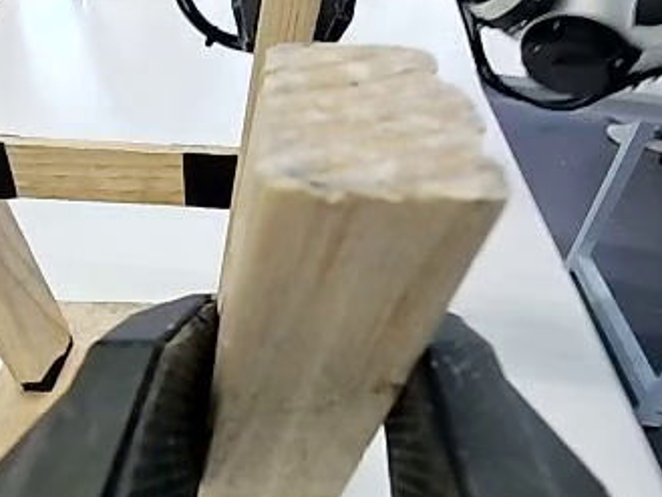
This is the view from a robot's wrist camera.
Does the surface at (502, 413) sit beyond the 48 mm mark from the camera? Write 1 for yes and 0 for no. 1
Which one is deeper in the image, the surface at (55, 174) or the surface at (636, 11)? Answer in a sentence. The farther one is the surface at (636, 11).
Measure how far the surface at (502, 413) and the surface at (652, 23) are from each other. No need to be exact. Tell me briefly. Just about 383 mm.
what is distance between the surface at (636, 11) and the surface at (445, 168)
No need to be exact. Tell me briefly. Looks like 379 mm.
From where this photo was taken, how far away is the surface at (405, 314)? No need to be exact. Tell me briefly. 69 mm from the camera.
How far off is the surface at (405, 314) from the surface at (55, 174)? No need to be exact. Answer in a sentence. It comes to 198 mm.
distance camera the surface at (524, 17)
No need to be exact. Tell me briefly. Estimated at 401 mm.
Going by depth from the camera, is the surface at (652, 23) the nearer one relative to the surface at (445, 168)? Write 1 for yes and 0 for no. 0
